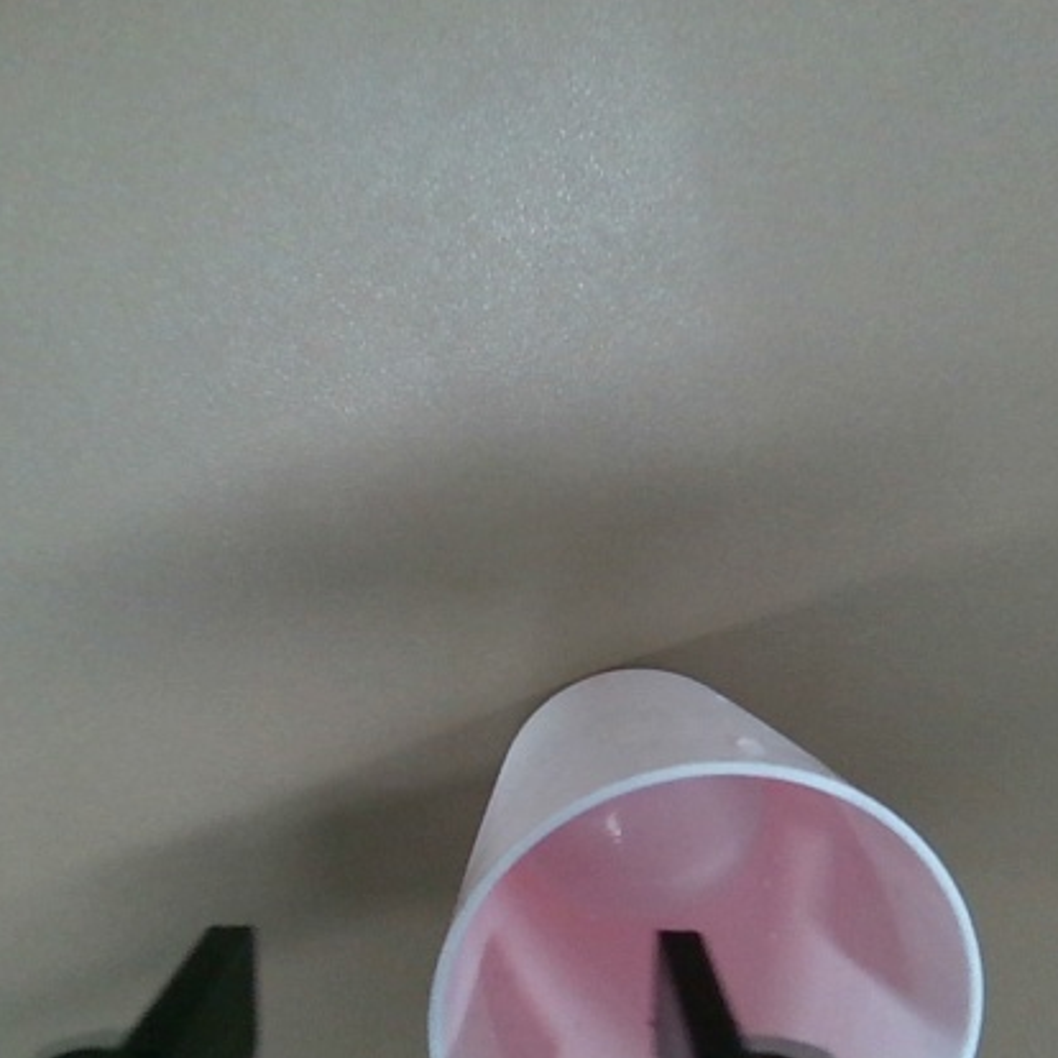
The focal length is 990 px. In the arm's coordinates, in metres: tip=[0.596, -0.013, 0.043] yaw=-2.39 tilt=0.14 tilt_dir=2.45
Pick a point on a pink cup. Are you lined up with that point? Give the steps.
Pink cup: at (862, 959)
Where the gripper would land: (454, 975)
Error right in the image ≈ 0.069 m
Error up in the image ≈ 0.000 m
Image right, in the arm's axes = (cos(yaw), sin(yaw)) = (cos(-2.39), sin(-2.39)) = (-0.731, -0.683)
Image up, in the arm's axes = (-sin(yaw), cos(yaw)) = (0.683, -0.731)
Move = error right × image right + error up × image up = 0.069 × (-0.731, -0.683) + 0.000 × (0.683, -0.731) = (-0.050, -0.047) m
New position = tip + move = (0.596, -0.013) + (-0.050, -0.047) = (0.546, -0.060) m
Length of the move = √((-0.050)² + (-0.047)²) = 0.069 m
Lined up (within 0.02 m)? 0.069 ≥ 0.02, so no
